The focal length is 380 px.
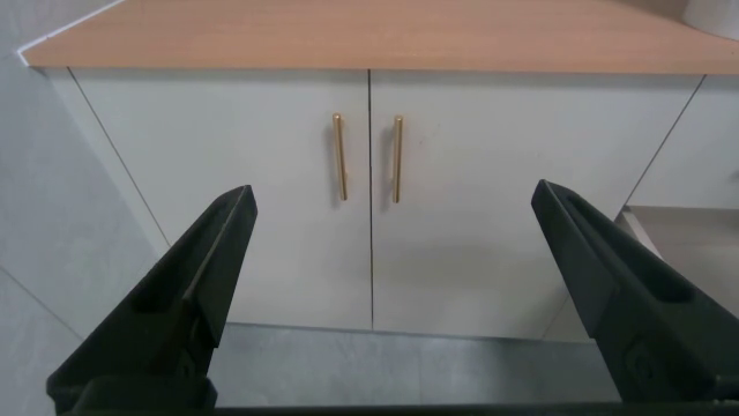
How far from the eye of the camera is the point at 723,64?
418mm

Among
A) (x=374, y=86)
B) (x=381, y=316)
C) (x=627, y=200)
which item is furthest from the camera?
(x=381, y=316)

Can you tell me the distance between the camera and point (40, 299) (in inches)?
19.98

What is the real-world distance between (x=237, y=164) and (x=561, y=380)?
881 mm

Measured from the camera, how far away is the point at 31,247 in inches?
19.38

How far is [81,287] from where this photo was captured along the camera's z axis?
571 millimetres

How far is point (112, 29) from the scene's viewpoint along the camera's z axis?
529 millimetres

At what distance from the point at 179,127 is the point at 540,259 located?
627 millimetres

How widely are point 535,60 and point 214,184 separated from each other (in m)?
0.48

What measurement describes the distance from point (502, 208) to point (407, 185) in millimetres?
158

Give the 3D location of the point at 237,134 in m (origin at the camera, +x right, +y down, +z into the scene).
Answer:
(-0.181, -0.110, 0.532)

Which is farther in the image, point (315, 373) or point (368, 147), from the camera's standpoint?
point (315, 373)

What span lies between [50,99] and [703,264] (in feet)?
3.52

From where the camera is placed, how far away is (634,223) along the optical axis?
585mm

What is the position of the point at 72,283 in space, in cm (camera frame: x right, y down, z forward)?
(-43.5, 10.5, 55.5)

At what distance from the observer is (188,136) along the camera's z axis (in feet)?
1.78

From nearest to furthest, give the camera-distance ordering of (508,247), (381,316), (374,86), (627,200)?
1. (374,86)
2. (627,200)
3. (508,247)
4. (381,316)

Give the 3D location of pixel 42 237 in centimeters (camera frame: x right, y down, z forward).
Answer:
(-43.7, 3.3, 50.6)

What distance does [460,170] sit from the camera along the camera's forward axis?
1.802 feet

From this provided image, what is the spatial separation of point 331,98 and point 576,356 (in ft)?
2.90

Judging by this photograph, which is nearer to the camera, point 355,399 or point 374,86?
point 374,86

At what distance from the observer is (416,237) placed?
657mm

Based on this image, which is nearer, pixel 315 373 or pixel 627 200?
pixel 627 200
